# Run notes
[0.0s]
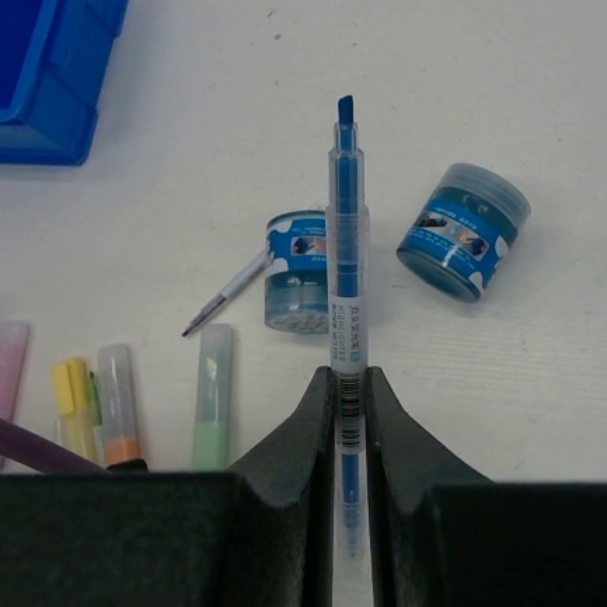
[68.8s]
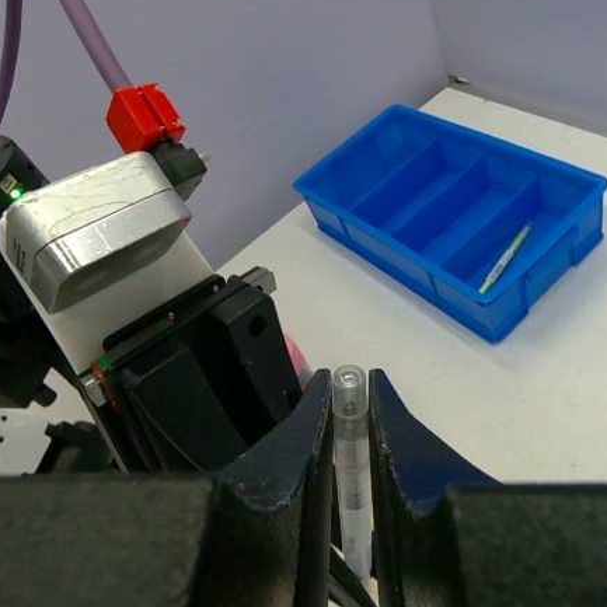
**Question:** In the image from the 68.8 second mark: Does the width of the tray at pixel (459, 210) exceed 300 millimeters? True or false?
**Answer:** False

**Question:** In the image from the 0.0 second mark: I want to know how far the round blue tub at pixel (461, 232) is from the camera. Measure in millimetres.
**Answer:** Seen from the camera, the round blue tub at pixel (461, 232) lies at a depth of 339 millimeters.

